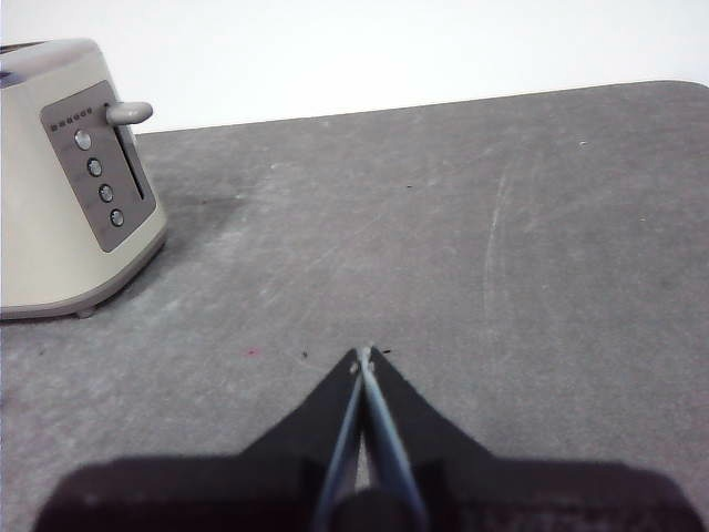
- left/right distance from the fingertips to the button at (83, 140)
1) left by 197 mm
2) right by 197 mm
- 1
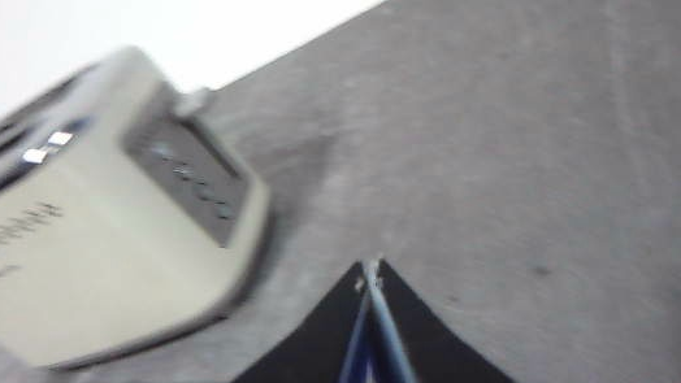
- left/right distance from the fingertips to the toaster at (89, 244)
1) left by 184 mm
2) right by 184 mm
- 1
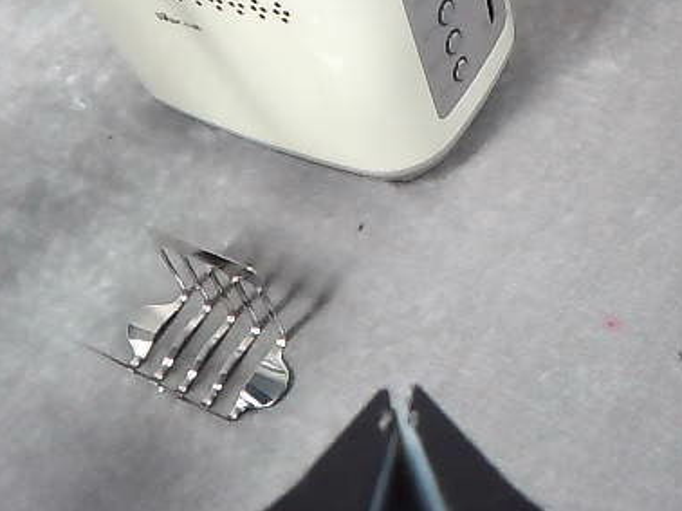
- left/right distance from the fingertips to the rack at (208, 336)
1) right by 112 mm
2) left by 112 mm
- 2
